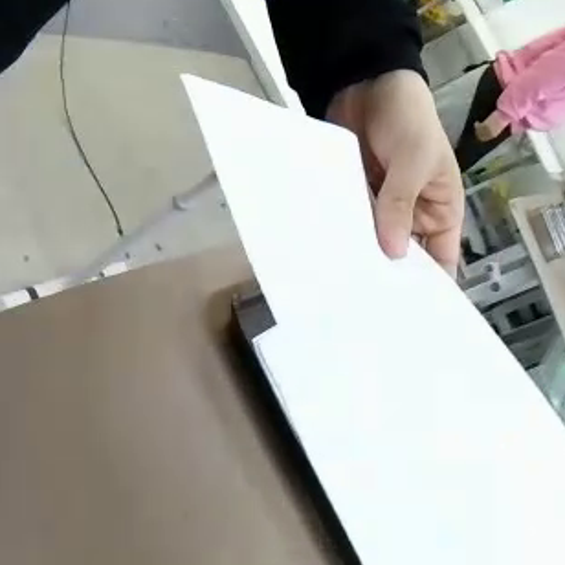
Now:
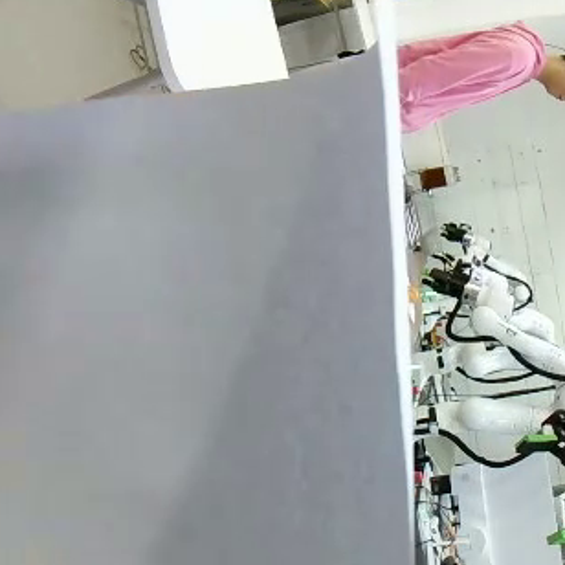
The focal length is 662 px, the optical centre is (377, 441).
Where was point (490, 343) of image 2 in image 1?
out of view
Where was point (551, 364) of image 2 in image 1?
out of view
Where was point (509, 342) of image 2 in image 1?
out of view
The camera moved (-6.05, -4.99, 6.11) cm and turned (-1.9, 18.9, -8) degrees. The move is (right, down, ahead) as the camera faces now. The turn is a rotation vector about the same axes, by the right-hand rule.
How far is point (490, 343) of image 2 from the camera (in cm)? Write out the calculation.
In image 1: out of view, so can't triangulate
Estimated depth ≈ 220.4 cm
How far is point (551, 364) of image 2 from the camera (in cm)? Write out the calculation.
In image 1: out of view, so can't triangulate
Estimated depth ≈ 205.8 cm
